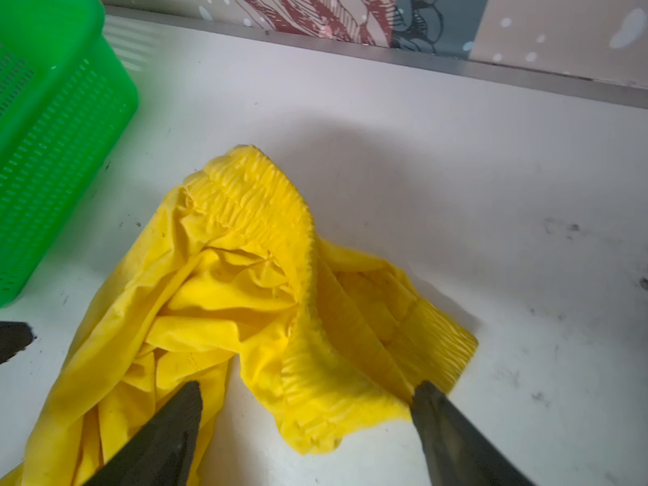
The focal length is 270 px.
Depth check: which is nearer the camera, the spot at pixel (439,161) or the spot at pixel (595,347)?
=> the spot at pixel (595,347)
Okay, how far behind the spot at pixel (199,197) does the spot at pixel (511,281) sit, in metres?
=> 0.066 meters
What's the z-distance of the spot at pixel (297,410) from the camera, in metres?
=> 0.139 meters
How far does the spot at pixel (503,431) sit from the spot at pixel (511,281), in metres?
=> 0.101 meters
